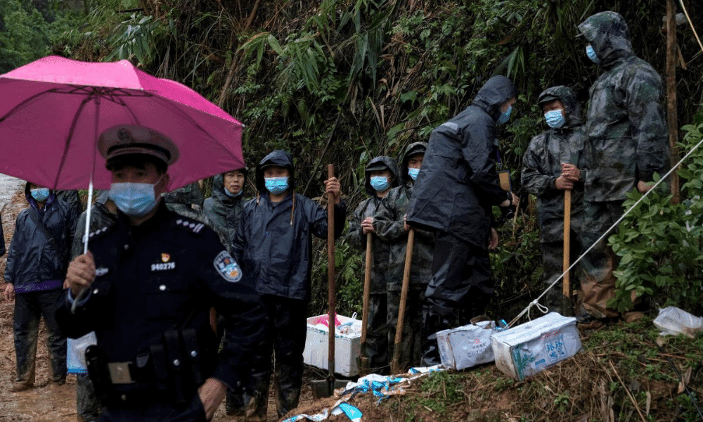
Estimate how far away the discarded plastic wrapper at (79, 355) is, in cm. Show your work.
Endpoints: (86, 334), (86, 373)
Actual size ~ 16.8 cm
Size in pixels = 373 - 334 = 39 px
Focal length ~ 730 px
Distance from the camera = focal length * actual size / size in pixels = 730 * 16.8 / 39 = 314.5 cm
